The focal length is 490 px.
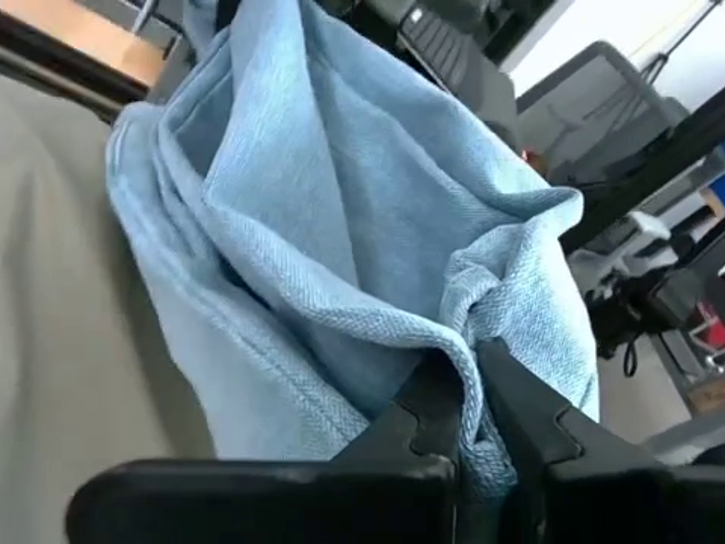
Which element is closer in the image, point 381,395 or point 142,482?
point 142,482

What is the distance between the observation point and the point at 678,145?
0.465m

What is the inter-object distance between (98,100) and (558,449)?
49.8 cm

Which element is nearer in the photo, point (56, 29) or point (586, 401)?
point (586, 401)

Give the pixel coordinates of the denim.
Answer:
(355, 257)

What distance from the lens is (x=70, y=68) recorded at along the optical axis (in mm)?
449

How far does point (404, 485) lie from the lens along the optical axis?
34 millimetres

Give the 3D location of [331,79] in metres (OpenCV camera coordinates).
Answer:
(-0.010, -0.064, 0.165)

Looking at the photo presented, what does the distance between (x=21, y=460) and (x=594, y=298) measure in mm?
800

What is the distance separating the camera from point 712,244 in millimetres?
609

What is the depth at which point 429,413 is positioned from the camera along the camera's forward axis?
6.9 centimetres

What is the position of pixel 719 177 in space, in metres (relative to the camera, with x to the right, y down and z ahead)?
(1.313, -0.348, 1.681)

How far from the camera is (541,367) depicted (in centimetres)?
10.6

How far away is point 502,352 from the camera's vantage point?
0.301 ft

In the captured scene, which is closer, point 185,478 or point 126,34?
point 185,478

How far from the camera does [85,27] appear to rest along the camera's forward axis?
498mm

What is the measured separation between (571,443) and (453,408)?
0.057 feet

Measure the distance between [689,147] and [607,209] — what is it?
9.9 cm
